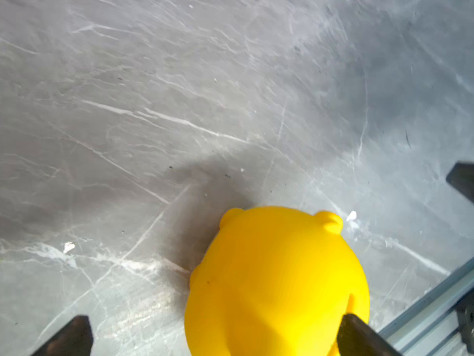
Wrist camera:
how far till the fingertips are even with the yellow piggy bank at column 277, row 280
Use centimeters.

That'd be 3.0 cm.

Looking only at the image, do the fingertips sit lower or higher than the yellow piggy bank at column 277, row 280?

In the image, the fingertips appear lower than the yellow piggy bank at column 277, row 280.

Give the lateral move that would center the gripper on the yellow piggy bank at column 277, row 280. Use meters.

That's 0.029 m to the right.

